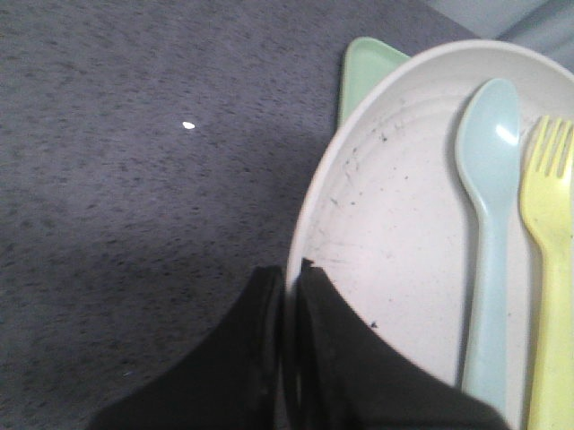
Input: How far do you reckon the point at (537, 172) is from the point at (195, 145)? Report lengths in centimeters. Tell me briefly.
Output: ~19.5 centimeters
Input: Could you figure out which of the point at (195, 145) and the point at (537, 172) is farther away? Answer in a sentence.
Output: The point at (195, 145) is further.
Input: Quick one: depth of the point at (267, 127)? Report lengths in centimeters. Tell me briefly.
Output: About 32.4 centimeters.
